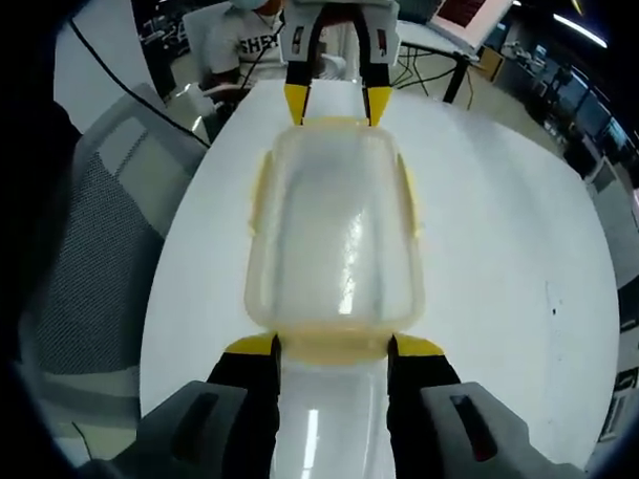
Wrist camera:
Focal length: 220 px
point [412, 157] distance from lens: 12.0 inches
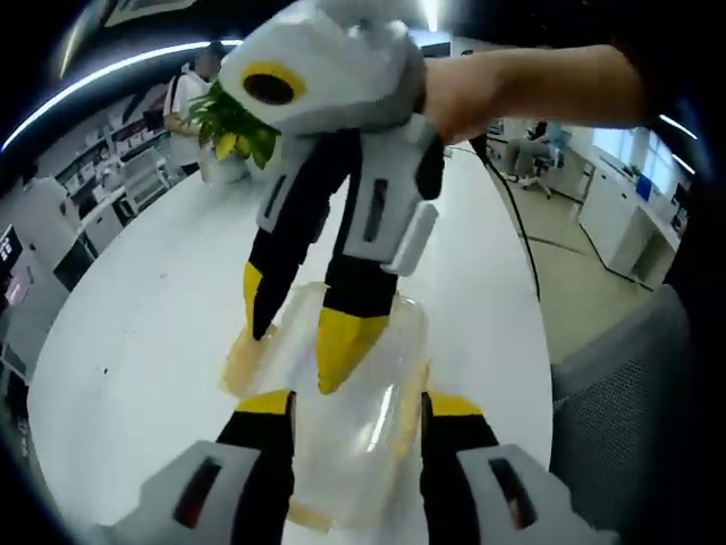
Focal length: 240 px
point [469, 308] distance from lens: 10.3 inches
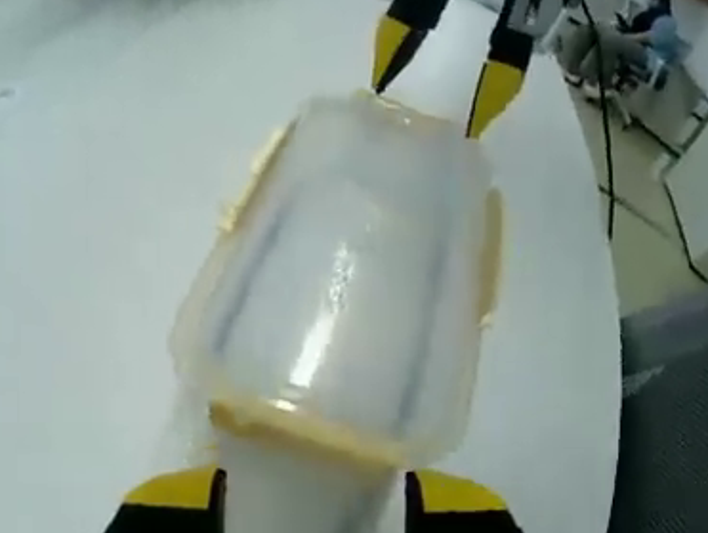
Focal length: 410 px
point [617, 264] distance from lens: 66.1 inches
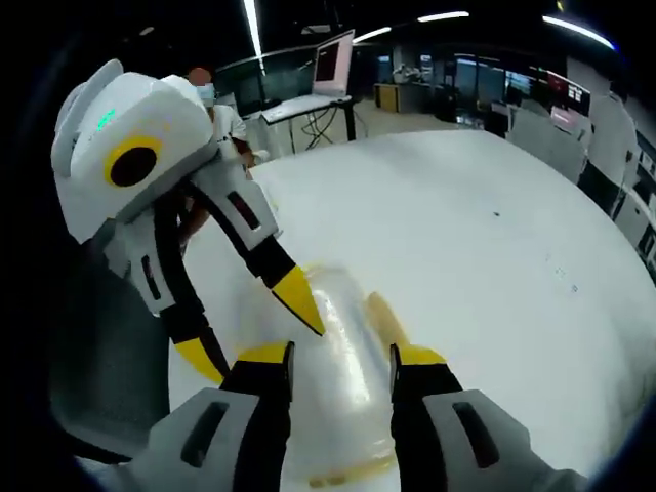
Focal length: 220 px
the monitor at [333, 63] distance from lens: 21.4 inches
